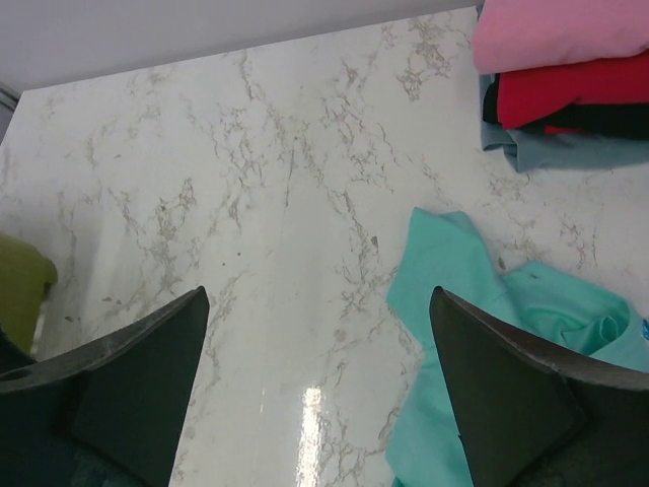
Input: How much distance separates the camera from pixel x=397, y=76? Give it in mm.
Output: 499 mm
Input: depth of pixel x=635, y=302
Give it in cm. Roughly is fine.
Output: 34 cm
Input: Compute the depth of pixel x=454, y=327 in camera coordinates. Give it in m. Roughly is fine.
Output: 0.12 m
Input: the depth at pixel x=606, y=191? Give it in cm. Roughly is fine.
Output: 38 cm
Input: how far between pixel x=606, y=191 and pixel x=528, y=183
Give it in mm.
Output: 69 mm
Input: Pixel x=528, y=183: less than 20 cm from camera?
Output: no
